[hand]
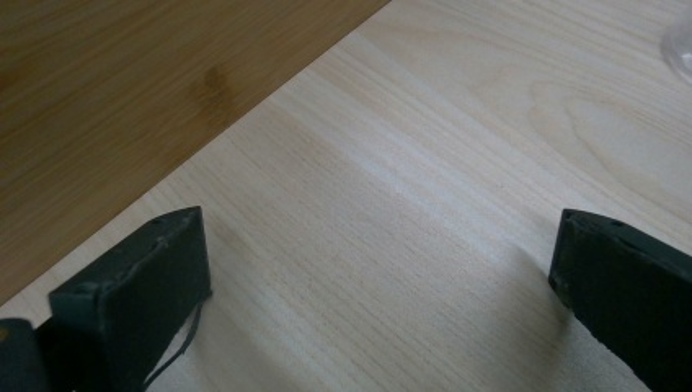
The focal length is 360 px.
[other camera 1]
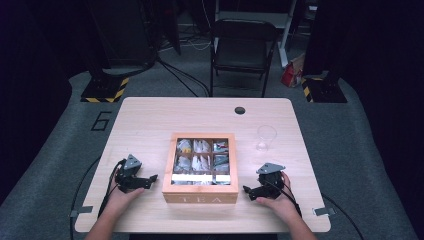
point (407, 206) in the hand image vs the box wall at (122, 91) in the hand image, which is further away Point (407, 206) in the hand image.
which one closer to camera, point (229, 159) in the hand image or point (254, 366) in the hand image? Point (254, 366) in the hand image.
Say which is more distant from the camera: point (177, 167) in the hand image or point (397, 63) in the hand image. Point (397, 63) in the hand image.
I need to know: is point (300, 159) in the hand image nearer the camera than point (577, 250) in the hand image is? No.
